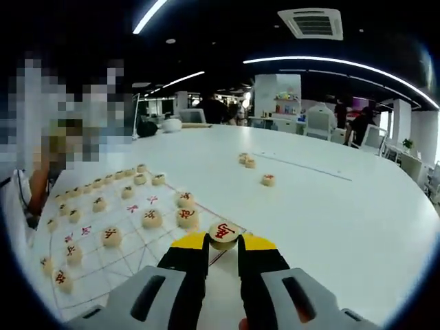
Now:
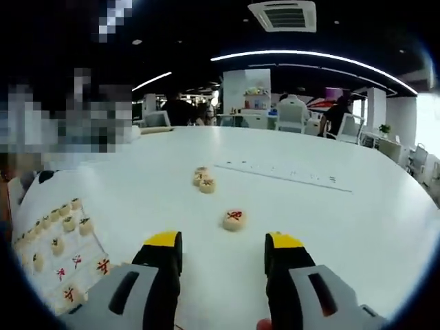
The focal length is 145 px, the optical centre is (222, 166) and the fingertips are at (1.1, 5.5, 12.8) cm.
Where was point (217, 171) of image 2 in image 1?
[255, 161]
